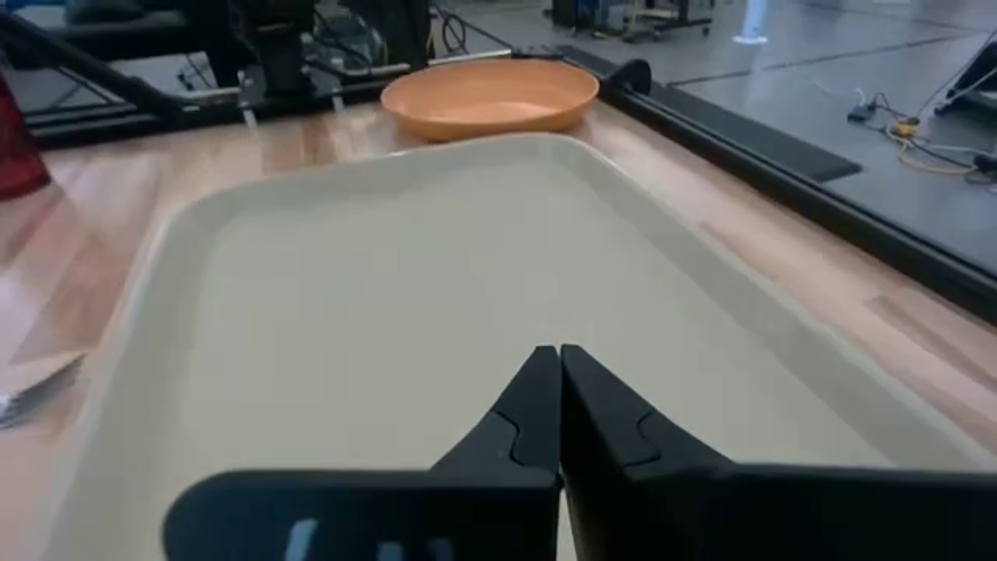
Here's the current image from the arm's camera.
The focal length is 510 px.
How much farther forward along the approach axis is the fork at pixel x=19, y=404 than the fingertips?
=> 14.0 centimeters
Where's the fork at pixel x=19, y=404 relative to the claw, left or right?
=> left
